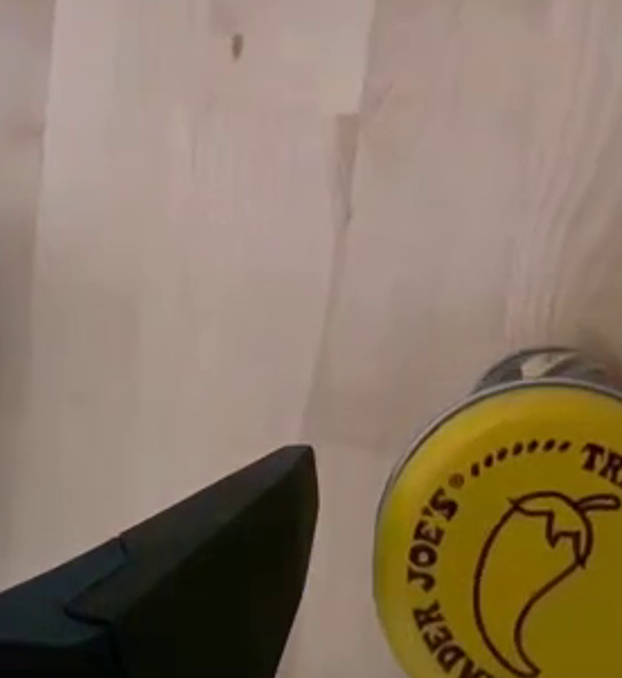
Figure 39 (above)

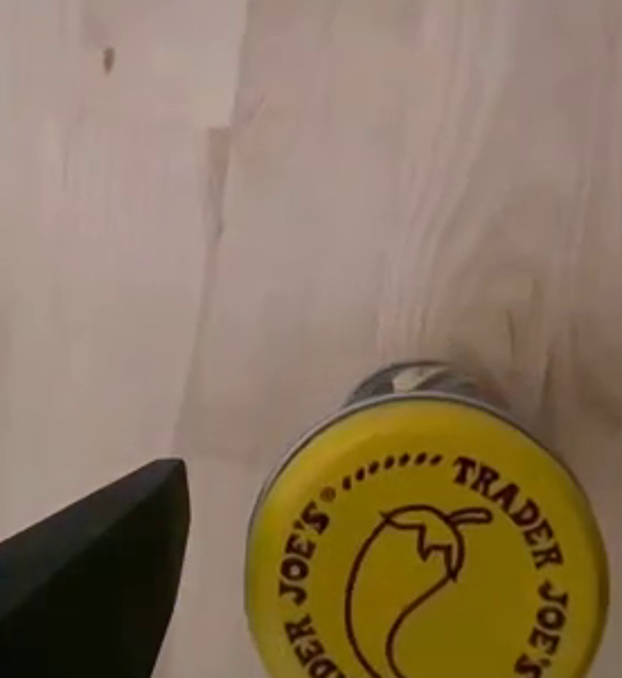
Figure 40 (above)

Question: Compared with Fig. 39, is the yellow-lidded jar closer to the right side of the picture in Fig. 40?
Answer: no

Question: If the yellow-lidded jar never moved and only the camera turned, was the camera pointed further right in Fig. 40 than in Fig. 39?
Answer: yes

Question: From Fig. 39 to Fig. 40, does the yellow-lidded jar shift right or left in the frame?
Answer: left

